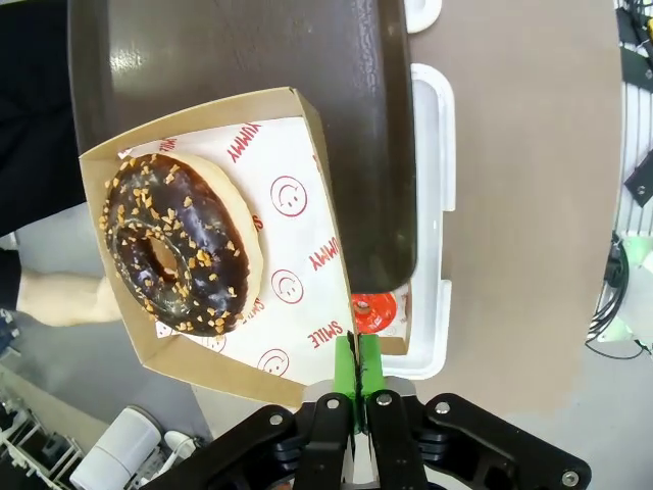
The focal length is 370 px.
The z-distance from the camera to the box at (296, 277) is 15.4 cm.
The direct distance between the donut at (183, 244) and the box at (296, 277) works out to 4.8 cm.
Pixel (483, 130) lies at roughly 41.4 cm from the camera.
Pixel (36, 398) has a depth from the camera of 333.4 cm.
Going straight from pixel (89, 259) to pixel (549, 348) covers 232.7 cm.
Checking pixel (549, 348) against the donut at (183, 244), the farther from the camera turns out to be pixel (549, 348).
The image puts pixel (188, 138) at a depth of 14.9 cm.
